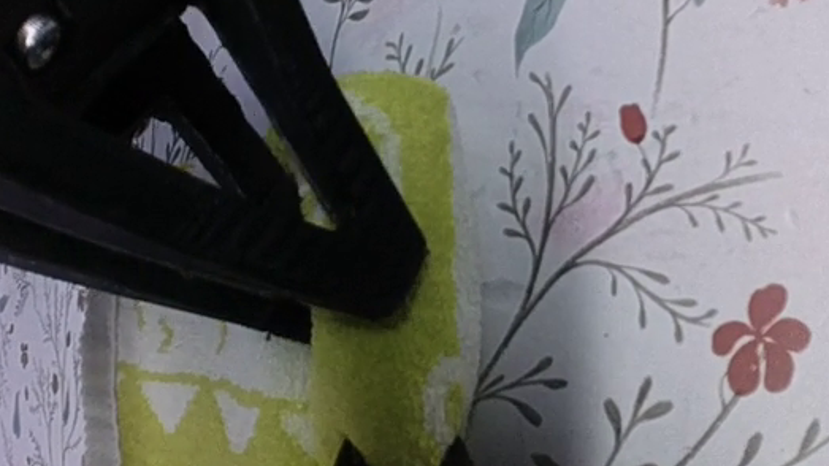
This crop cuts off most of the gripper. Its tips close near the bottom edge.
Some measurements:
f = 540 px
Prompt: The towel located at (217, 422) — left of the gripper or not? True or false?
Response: True

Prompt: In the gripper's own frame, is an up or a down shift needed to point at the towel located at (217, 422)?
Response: Down

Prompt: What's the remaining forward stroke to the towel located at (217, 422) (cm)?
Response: 2.4 cm

